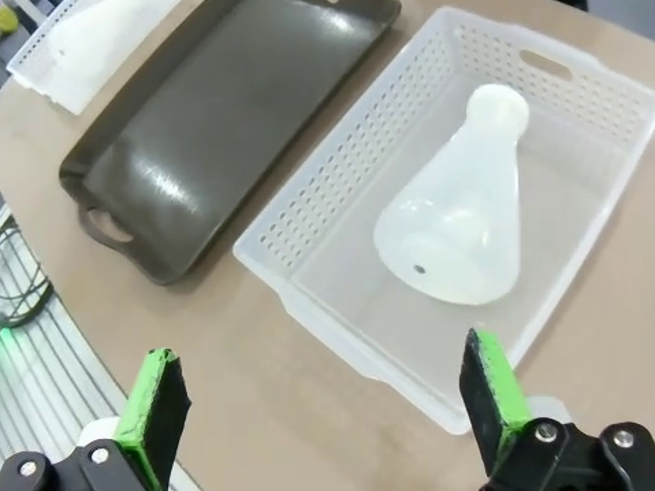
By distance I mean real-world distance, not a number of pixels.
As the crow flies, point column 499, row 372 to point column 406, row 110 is 13.8 inches.
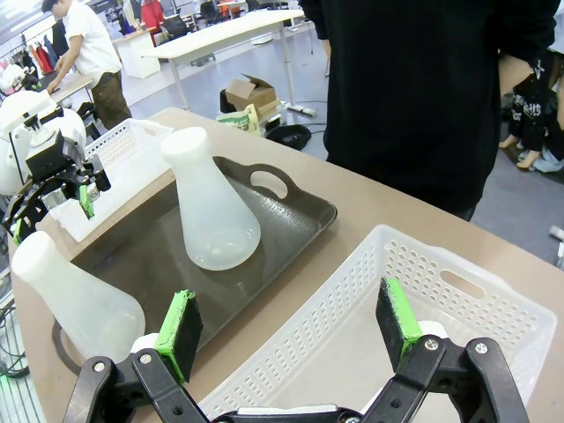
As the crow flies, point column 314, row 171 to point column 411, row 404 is 19.1 inches.
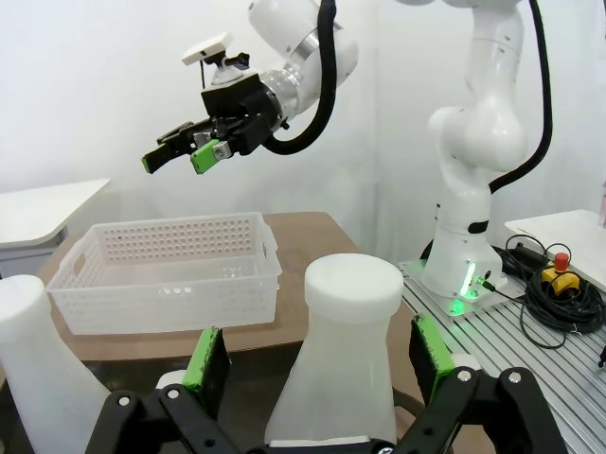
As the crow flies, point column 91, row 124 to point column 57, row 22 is 19.0 inches.
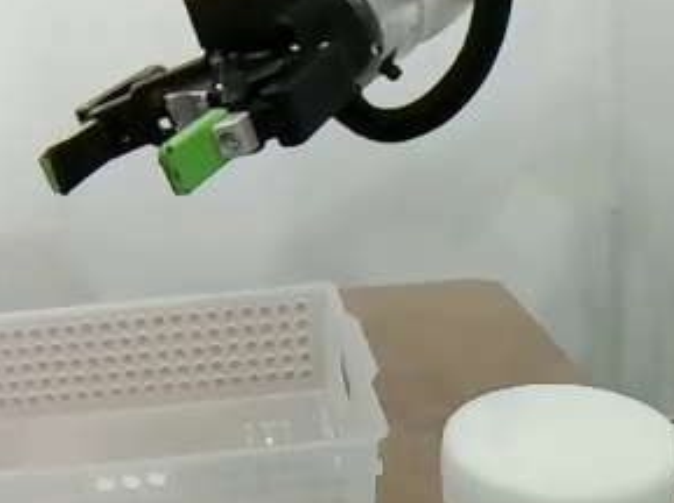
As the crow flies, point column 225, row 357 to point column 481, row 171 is 38.7 inches.
